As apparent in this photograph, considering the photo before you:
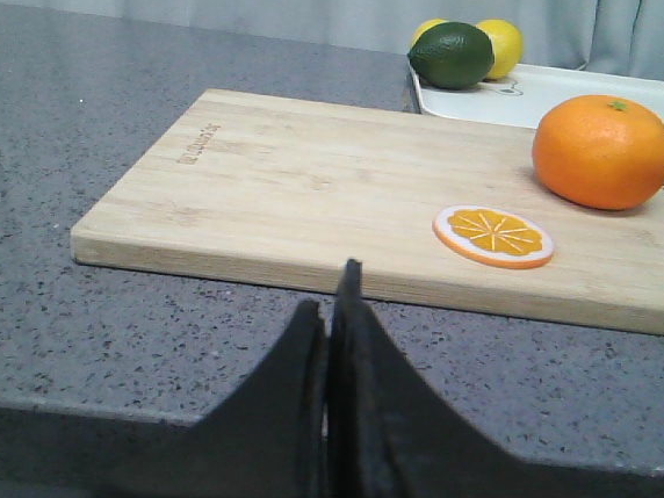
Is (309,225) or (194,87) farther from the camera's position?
(194,87)

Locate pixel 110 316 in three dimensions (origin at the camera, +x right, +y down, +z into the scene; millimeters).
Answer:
(-87, 26, 229)

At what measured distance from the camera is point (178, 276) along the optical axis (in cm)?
25.6

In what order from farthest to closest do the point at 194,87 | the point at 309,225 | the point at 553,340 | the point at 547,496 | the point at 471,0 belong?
the point at 471,0 > the point at 194,87 > the point at 309,225 > the point at 553,340 > the point at 547,496

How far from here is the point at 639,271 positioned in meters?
0.273

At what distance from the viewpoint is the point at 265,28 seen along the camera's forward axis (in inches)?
28.76

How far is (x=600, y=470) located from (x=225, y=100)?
13.57 inches

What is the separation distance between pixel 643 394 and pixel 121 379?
194 millimetres

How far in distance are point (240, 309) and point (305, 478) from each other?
17.8 centimetres

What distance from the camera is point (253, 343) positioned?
0.735ft

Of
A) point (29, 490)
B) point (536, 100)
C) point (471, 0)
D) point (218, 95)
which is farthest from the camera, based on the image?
point (471, 0)

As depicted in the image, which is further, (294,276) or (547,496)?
(294,276)

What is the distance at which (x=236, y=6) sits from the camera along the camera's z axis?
717 millimetres

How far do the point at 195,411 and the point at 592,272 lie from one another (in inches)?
7.39

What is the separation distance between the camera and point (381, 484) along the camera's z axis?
0.220 ft

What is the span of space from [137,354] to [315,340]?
125mm

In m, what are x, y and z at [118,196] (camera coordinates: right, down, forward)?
(-0.104, -0.026, 0.281)

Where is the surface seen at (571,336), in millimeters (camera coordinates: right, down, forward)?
(104, 37, 249)

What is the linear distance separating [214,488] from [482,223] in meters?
0.249

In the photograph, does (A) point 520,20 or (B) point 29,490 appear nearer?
(B) point 29,490

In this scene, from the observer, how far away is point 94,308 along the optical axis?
0.232 metres

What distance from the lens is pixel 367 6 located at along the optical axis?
0.712 metres

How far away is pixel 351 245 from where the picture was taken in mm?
265
